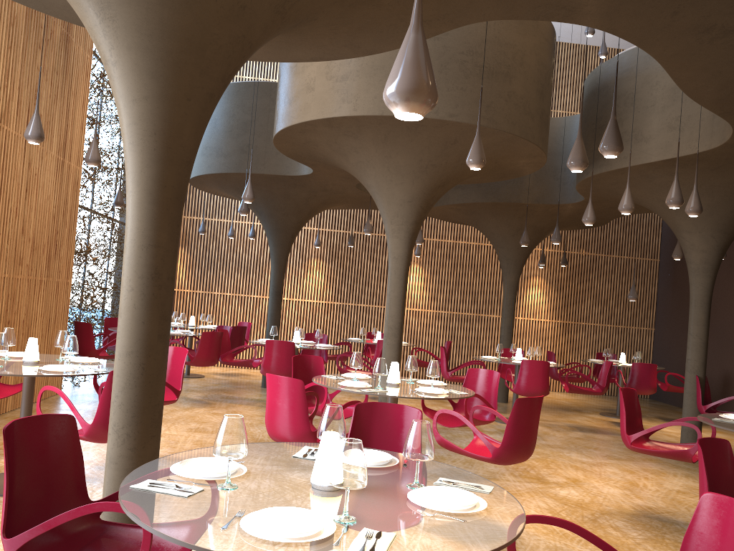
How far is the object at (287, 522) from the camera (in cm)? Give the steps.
Edge pixels: (242, 522), (323, 522)
True size: about 28.2 cm
Apparent size = 323 - 242 = 81 px
Focal length: about 640 px
Distance from the camera = focal length * true size / apparent size = 640 * 28.2 / 81 = 222.8 cm
